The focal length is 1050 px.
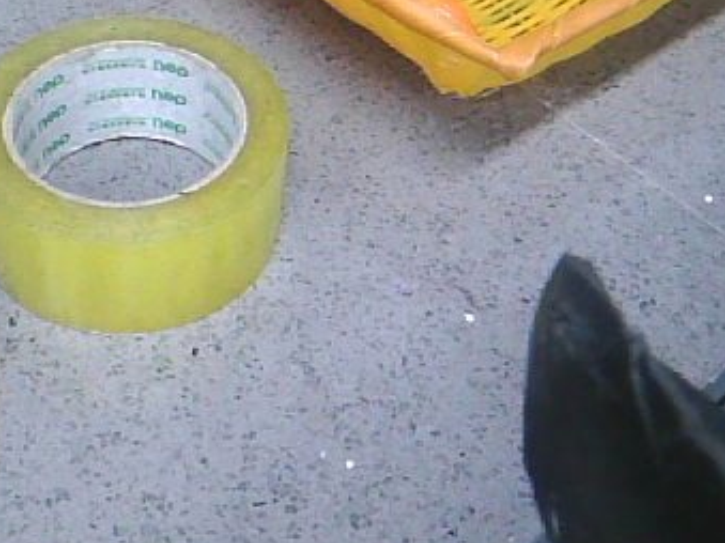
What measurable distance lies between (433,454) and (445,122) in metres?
0.151

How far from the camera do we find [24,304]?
1.148ft

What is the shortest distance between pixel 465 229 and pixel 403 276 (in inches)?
1.35

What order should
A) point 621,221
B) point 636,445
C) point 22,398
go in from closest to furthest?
1. point 636,445
2. point 22,398
3. point 621,221

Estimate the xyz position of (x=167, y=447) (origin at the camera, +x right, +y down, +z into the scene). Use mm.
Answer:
(-60, 54, 327)

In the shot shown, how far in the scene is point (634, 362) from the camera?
97 millimetres

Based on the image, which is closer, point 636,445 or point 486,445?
point 636,445

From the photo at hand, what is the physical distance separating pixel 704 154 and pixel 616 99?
0.138ft

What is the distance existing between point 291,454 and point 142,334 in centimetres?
6.5

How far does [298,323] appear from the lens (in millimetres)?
362

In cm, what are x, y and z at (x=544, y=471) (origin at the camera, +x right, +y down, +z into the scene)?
(1.8, 2.0, 11.0)

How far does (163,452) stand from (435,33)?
0.550 ft

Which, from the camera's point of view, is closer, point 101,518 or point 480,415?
point 101,518

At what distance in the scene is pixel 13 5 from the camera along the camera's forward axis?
1.470 feet

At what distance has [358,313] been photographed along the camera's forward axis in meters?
0.367

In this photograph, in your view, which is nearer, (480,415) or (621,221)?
(480,415)

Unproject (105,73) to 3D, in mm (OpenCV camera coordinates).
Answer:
(-95, -73, 377)

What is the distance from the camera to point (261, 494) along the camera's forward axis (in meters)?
0.322

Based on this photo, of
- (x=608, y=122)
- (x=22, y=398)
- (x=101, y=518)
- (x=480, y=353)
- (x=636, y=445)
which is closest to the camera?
(x=636, y=445)

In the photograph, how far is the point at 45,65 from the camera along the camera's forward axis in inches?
14.12

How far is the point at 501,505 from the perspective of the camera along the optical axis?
33.0cm

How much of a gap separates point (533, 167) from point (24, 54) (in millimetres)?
201

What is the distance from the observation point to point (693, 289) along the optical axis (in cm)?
39.2
